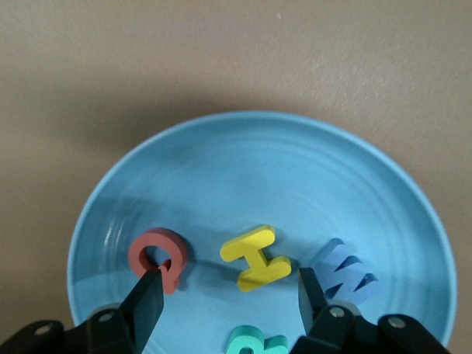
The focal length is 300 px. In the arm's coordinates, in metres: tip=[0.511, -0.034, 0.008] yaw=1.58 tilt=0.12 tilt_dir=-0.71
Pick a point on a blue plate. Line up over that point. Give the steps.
Blue plate: at (216, 177)
Going straight down, the gripper lands at: (232, 269)
Error right in the image ≈ -0.008 m
Error up in the image ≈ 0.054 m
Image right, in the arm's axes = (cos(yaw), sin(yaw)) = (cos(1.58), sin(1.58)) = (-0.009, 1.000)
Image up, in the arm's axes = (-sin(yaw), cos(yaw)) = (-1.000, -0.009)
Move = error right × image right + error up × image up = -0.008 × (-0.009, 1.000) + 0.054 × (-1.000, -0.009) = (-0.054, -0.008) m
Target = tip + move = (0.511, -0.034) + (-0.054, -0.008) = (0.457, -0.042) m
Distance to move = √((-0.054)² + (-0.008)²) = 0.055 m
Lined up before the move (within 0.02 m)? 0.055 ≥ 0.02, so no
